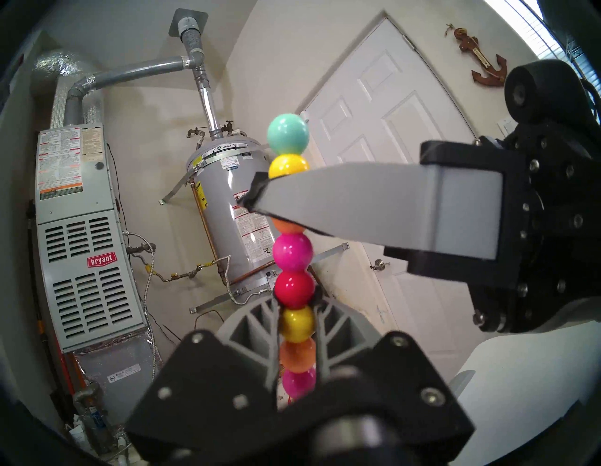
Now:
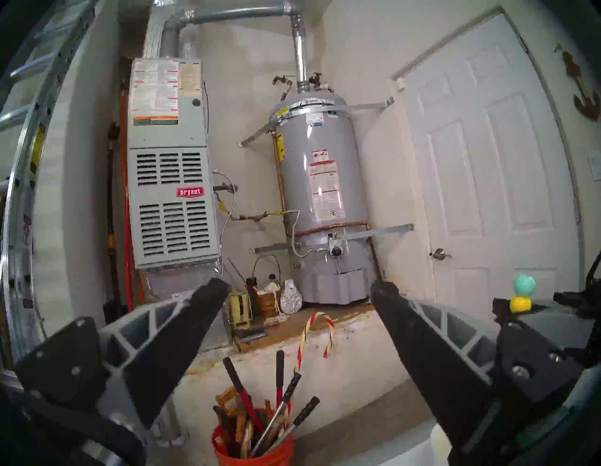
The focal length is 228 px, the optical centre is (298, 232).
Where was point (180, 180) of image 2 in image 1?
[90, 248]
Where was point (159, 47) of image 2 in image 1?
[63, 116]
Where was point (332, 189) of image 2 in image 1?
[261, 227]
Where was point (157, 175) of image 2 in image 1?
[66, 248]
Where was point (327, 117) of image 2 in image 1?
[242, 159]
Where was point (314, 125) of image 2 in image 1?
[230, 169]
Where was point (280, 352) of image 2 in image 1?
hidden
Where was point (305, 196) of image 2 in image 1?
[235, 240]
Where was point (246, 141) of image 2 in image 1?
[167, 197]
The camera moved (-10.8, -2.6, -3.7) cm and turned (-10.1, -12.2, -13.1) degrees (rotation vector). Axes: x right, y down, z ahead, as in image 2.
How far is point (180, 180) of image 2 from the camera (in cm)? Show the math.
Match in image 1: (90, 248)
Lens distortion: too large to triangulate
Depth ~ 97.0 cm
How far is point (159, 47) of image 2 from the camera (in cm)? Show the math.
Match in image 1: (63, 116)
Lens distortion: too large to triangulate
Depth ~ 103.6 cm
